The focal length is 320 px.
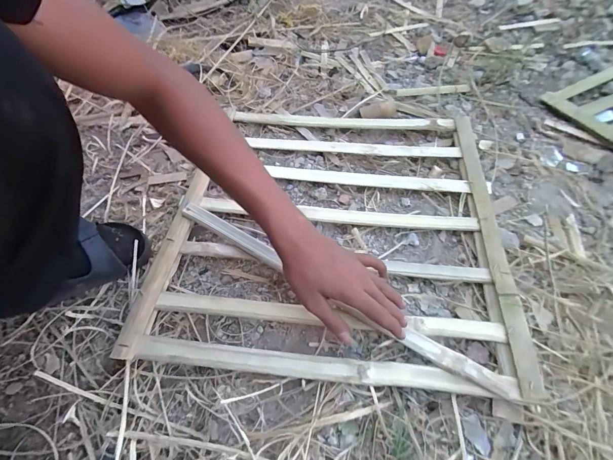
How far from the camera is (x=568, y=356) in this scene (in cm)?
40.6

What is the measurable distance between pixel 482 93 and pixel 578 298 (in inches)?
18.86

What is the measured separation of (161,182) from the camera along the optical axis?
58.0cm

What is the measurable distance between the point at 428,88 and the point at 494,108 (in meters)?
0.151

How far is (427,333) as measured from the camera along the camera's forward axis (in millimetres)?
411

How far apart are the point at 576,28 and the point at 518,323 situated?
851mm

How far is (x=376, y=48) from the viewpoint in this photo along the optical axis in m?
0.796

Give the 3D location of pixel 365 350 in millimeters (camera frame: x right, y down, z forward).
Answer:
(79, 163, 434)

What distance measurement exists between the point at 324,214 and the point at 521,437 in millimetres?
374

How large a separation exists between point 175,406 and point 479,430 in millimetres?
363

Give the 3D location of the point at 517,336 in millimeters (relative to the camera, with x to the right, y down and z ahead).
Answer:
(267, 135, 407)

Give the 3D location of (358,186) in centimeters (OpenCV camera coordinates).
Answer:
(9.1, -7.6, 56.3)

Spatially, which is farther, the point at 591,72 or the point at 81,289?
the point at 591,72

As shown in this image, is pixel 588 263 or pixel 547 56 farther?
pixel 547 56

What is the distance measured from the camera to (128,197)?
0.571 m

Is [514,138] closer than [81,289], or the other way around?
[81,289]

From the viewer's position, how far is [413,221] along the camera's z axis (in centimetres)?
50.7

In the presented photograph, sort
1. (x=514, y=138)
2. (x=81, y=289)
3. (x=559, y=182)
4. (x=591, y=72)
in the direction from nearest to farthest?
(x=81, y=289), (x=559, y=182), (x=514, y=138), (x=591, y=72)

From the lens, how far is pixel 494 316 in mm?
431

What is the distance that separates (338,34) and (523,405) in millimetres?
846

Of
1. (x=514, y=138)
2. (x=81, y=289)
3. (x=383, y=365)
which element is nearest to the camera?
(x=383, y=365)

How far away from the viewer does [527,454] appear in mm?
362

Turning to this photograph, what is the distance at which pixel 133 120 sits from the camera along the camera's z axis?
2.132 ft
